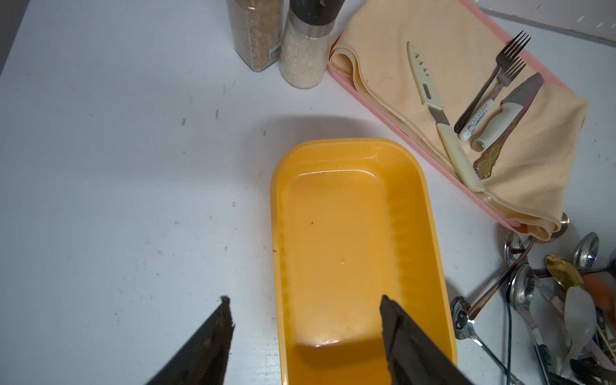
Q1. the depth at the yellow storage box at column 350, row 233?
A1. 26.9 cm

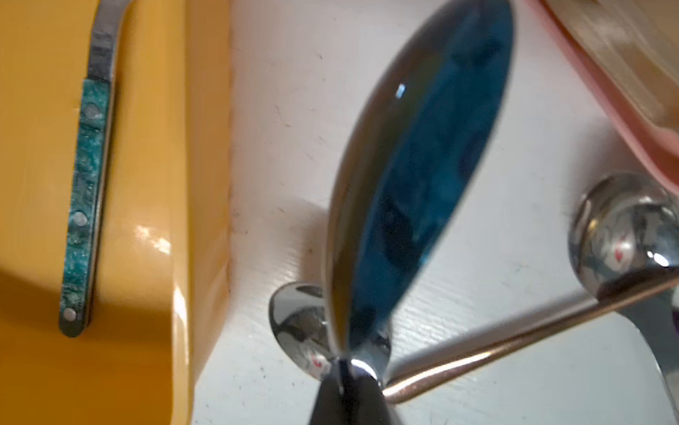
Q2. the depth at the spot at pixel column 234, row 87?
A2. 19.0 cm

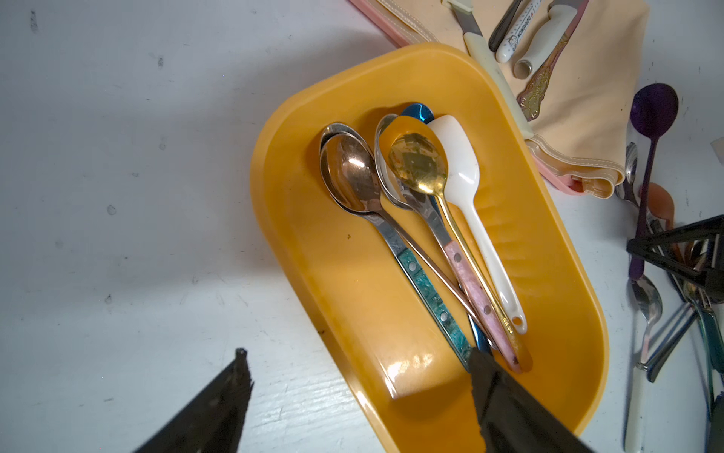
Q3. the depth at the table at column 117, row 157?
A3. 15.2 cm

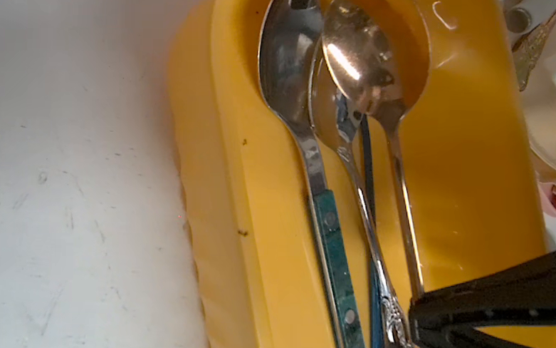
Q4. the depth at the spoon at column 376, row 56?
A4. 23.8 cm

